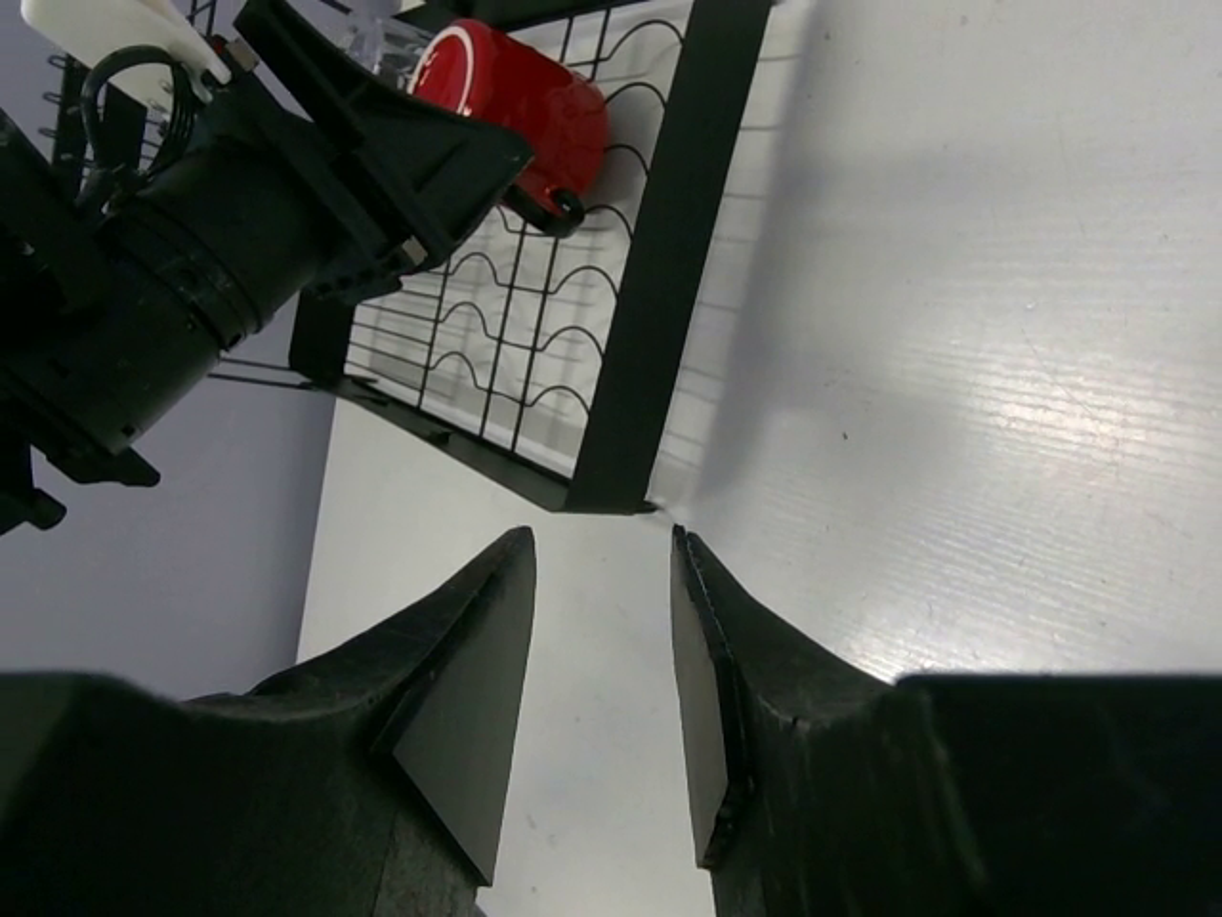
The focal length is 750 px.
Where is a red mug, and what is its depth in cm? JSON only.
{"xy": [506, 86], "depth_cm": 38.8}
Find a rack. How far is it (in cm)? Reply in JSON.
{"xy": [697, 174], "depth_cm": 35.5}
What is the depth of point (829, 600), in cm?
33.5
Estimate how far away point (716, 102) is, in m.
0.35
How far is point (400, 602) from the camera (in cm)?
61.2
